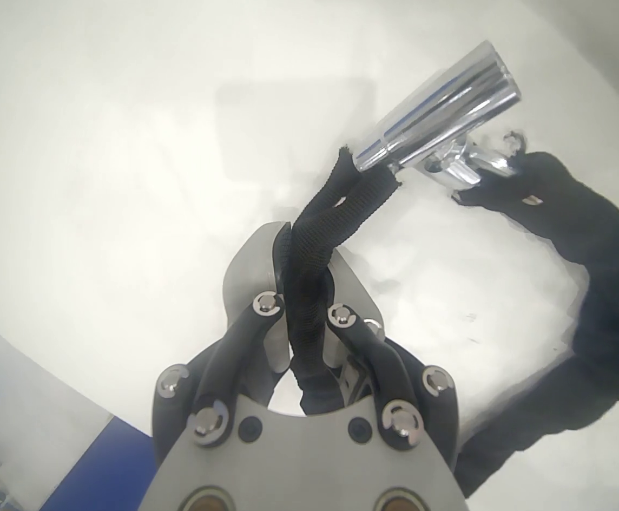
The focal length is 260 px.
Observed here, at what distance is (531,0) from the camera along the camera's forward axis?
7.4cm

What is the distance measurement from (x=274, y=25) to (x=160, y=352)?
22.1cm

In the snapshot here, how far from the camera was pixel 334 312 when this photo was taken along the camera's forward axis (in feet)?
0.302

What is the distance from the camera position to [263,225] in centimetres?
12.5

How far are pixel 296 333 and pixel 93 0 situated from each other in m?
0.173

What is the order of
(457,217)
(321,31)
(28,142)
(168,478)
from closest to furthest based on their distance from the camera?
(168,478) → (321,31) → (457,217) → (28,142)

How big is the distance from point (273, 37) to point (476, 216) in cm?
11.2

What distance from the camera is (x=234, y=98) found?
0.108 m

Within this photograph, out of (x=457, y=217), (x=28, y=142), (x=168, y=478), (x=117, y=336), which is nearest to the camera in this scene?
(x=168, y=478)

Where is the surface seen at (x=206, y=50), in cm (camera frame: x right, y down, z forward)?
(-4.3, -8.5, 10.1)

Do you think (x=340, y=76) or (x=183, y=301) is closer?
(x=340, y=76)

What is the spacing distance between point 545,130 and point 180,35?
15.0 centimetres

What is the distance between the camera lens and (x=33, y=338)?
0.766 feet

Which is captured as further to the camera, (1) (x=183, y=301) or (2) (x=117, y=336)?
(2) (x=117, y=336)

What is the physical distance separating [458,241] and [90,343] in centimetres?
28.7

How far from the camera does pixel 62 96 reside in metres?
0.119

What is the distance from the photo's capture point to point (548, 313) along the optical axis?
0.397ft

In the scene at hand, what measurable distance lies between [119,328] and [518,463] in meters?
0.314

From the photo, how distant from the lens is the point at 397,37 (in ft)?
0.291

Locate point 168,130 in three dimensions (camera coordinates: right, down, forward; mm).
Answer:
(-67, -60, 119)

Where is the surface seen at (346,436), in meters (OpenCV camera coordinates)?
(0.009, 0.042, 0.060)

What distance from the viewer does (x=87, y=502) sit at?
539 millimetres

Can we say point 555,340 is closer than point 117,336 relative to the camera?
Yes
